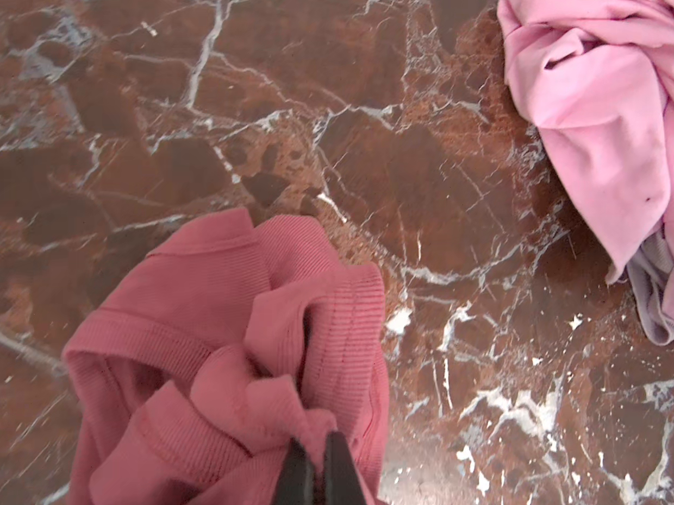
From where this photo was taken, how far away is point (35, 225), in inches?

8.4 in.

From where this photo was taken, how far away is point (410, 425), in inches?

10.2 in.

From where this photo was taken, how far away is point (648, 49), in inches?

11.0 in.

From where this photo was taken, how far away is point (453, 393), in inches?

10.7 in.

